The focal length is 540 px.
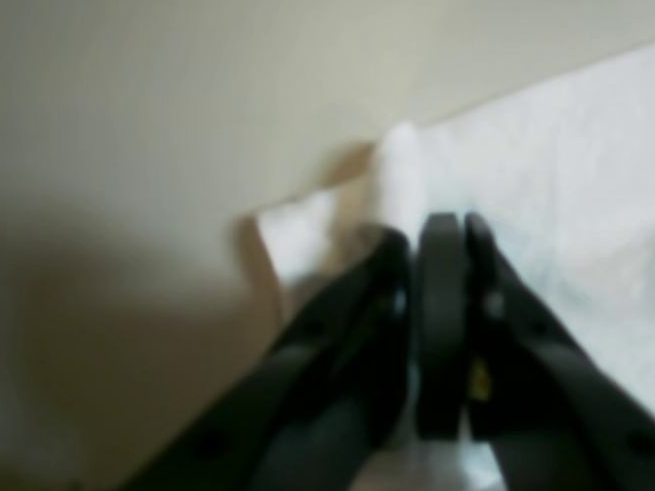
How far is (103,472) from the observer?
0.568ft

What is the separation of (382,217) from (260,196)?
30 mm

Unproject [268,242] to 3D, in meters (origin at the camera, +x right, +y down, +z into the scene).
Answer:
(-0.013, -0.001, 0.132)

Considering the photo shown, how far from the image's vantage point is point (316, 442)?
0.252ft

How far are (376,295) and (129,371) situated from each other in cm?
9.1

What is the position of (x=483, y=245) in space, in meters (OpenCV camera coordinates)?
(0.030, 0.000, 0.101)

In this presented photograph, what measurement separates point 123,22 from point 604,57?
10.7 cm

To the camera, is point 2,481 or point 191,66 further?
point 2,481

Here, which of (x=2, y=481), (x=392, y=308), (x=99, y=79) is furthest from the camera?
(x=2, y=481)

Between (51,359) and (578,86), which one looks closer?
(578,86)

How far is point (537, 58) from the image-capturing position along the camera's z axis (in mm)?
110

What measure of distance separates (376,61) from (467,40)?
0.020 meters

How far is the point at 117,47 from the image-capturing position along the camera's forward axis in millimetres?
137

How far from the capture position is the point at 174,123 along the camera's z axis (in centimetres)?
13.5

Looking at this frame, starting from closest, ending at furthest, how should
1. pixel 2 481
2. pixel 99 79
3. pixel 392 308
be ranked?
pixel 392 308 → pixel 99 79 → pixel 2 481

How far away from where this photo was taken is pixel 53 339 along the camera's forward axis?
0.556 ft

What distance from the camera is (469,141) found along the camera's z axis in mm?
118

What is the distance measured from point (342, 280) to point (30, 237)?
102 millimetres

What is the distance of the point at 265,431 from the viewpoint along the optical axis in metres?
0.066

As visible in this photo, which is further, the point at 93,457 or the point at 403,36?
the point at 93,457

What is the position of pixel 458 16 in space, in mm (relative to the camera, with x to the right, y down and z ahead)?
(27, -47, 110)

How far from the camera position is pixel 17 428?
185 mm

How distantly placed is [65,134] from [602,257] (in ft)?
0.439
